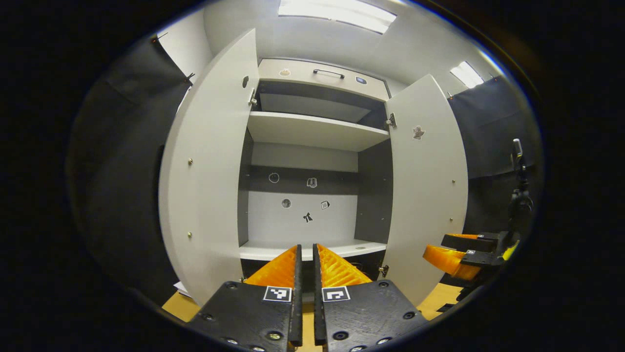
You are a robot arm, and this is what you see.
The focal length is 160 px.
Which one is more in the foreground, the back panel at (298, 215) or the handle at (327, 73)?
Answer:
The handle.
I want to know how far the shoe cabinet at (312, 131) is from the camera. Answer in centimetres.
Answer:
Approx. 49 centimetres.
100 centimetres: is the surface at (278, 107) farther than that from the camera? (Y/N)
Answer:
N.
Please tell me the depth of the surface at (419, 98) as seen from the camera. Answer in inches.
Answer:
Approx. 12 inches.
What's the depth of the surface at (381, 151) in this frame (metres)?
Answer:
Approx. 0.55 metres.
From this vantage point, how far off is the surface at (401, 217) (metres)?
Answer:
Approx. 0.40 metres.
